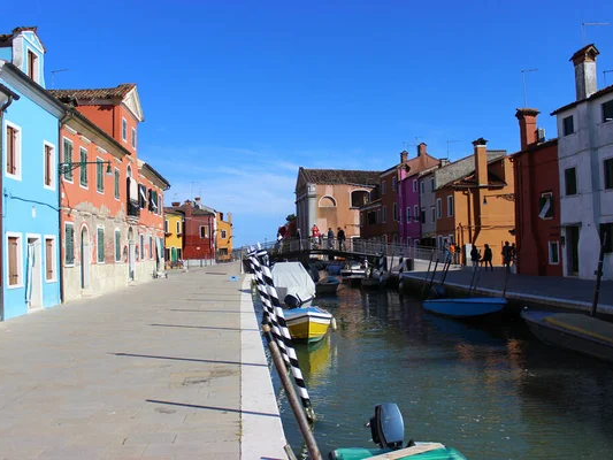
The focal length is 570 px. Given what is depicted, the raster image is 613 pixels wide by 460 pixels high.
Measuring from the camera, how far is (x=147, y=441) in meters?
4.92

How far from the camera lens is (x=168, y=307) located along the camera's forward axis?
16902mm

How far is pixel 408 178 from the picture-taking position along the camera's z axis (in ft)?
166

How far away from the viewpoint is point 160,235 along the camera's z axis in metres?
38.9

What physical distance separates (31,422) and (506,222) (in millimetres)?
38247

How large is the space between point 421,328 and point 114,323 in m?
10.4

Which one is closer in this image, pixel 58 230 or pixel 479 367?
pixel 479 367

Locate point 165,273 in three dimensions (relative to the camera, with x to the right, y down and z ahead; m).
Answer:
(-9.07, 2.77, 36.66)

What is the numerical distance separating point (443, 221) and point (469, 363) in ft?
100

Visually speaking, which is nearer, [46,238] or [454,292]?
[46,238]

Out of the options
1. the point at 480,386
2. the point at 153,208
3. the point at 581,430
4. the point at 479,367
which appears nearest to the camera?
the point at 581,430

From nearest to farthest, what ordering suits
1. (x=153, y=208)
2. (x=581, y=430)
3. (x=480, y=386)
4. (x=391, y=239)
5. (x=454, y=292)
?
1. (x=581, y=430)
2. (x=480, y=386)
3. (x=454, y=292)
4. (x=153, y=208)
5. (x=391, y=239)

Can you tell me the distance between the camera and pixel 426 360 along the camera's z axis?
13.6m

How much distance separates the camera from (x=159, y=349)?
31.4 feet

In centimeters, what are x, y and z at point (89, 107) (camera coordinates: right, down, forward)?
(-976, -550, 2561)

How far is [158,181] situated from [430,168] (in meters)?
24.7

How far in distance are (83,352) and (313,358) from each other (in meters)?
6.11

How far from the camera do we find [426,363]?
1311 centimetres

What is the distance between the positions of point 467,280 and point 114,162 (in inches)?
692

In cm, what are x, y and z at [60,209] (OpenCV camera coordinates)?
(-788, -64, 1823)

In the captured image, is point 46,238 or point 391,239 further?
point 391,239

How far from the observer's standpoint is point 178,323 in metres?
13.1

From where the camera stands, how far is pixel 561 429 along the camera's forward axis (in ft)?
27.4
